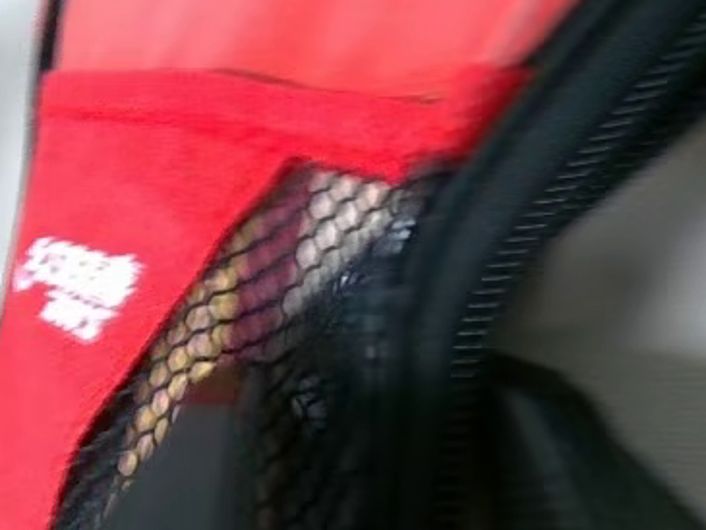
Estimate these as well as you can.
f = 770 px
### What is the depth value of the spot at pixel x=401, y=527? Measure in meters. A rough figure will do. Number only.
0.08

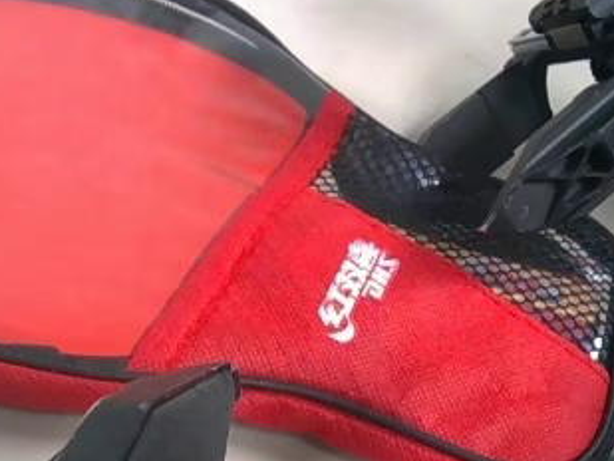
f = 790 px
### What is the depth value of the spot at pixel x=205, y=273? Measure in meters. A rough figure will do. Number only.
0.22

